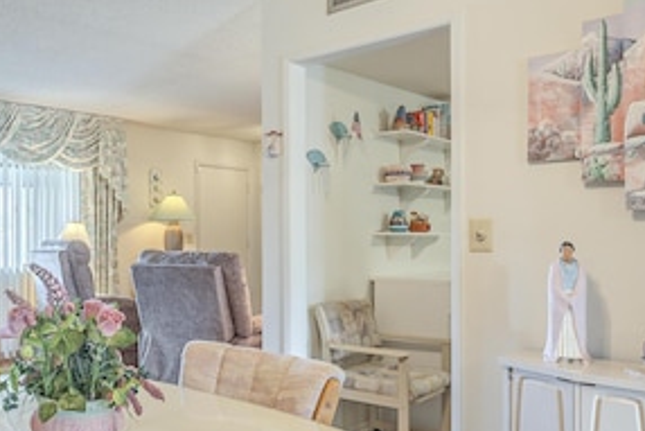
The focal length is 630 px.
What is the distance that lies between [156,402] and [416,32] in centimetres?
199

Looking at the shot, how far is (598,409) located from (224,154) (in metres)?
6.20

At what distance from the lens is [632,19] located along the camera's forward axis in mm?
2433

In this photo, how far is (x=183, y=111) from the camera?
6.26 m

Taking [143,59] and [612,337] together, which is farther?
[143,59]

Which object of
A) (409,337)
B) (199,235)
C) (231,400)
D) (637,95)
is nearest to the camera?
(231,400)

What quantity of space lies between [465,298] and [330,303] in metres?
0.92

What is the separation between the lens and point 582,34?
8.31 ft

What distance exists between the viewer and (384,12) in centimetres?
300

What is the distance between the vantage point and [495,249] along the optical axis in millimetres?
2707

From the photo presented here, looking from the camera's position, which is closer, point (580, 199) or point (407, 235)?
point (580, 199)

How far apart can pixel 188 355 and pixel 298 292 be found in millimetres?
1427

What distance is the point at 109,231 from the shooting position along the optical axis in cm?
631

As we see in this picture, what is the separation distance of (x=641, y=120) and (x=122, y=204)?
5.10 meters

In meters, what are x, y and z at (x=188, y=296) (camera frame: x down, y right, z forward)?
(0.48, -0.80, 3.64)

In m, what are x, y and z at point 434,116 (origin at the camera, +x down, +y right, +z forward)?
(-0.66, 0.69, 4.59)

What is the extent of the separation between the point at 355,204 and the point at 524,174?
139cm

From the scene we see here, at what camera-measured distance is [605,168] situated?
2.46 metres

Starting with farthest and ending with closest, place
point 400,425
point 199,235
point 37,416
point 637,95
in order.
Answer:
point 199,235 > point 400,425 > point 637,95 > point 37,416

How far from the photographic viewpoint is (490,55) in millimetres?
2733

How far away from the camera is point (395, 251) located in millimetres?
4407

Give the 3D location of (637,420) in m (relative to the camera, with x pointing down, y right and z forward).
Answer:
(0.61, 0.88, 2.09)

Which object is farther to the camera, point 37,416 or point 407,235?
point 407,235
